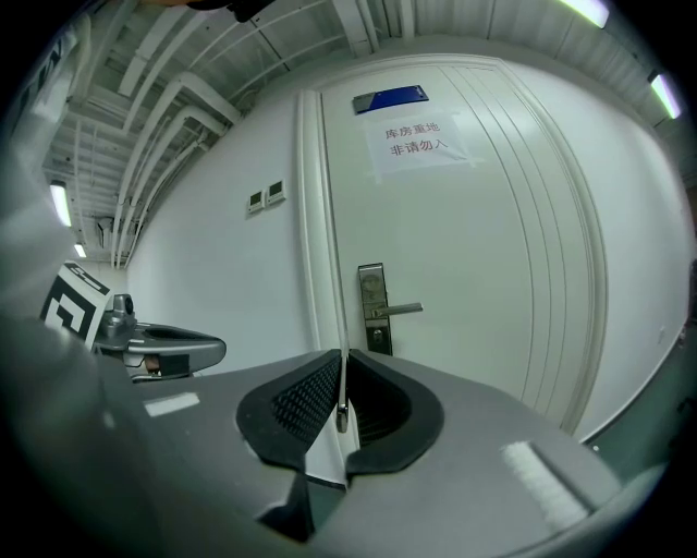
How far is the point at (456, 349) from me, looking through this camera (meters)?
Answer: 0.371 m
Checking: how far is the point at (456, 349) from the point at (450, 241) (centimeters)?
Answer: 28.7 cm
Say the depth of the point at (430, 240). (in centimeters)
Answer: 39.9 cm
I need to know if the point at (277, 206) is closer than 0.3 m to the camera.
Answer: nope
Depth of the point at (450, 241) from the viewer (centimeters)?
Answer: 38.3 cm
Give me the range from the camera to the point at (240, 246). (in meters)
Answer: 0.626 m
